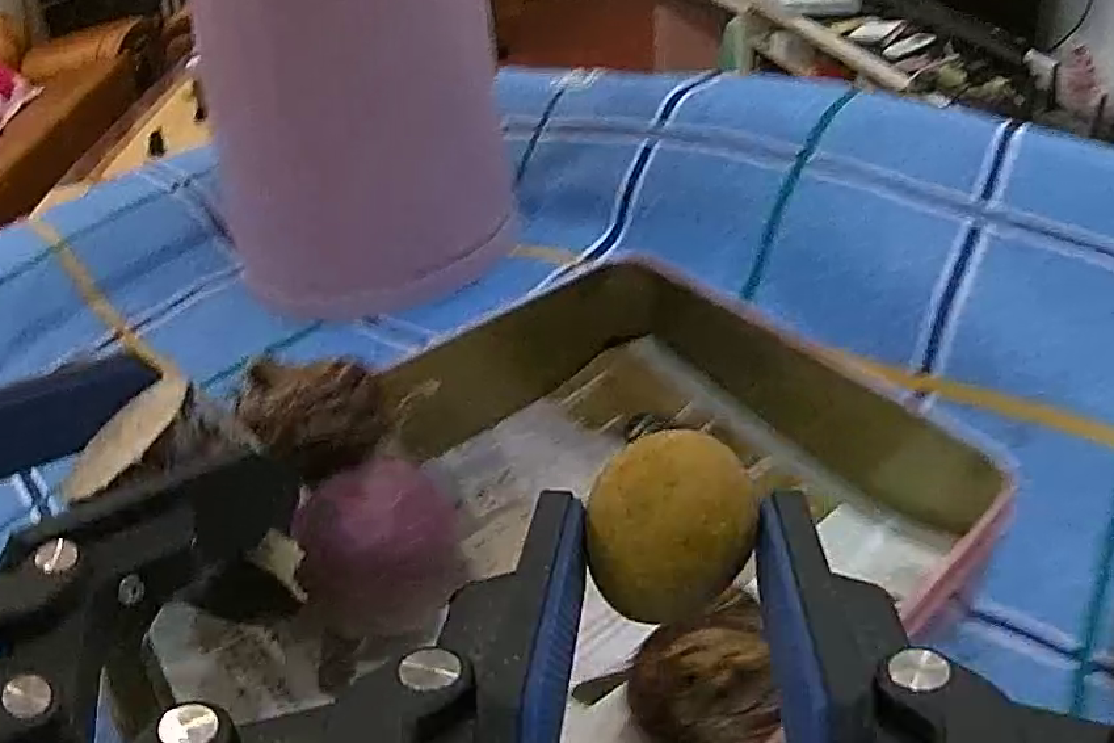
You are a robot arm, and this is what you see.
Passing an item from the spot of the purple fruit at (374, 548) to the spot of the rough brown fruit at (705, 685), which image direction does it move: left or right?
right

In a horizontally flipped copy of this photo, which side of the purple fruit at (374, 548) would the rough brown fruit at (705, 685) be on: left or right?
left

